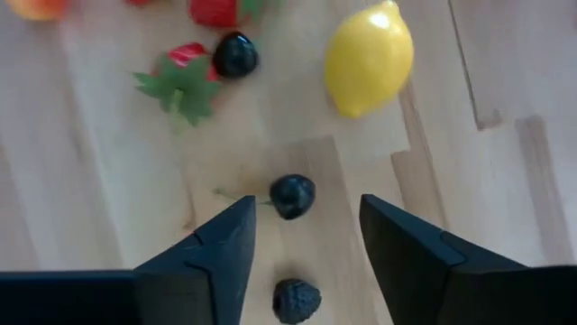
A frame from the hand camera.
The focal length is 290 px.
Prompt: remaining TCP advance to the dark berry at [293, 195]? [centimeters] Number only.
Response: 4.0

Prompt: Relative to my fingertips, how far to the side is the dark berry at [293, 195]? [centimeters] Number only. Use signs: + is right.
Response: -0.7

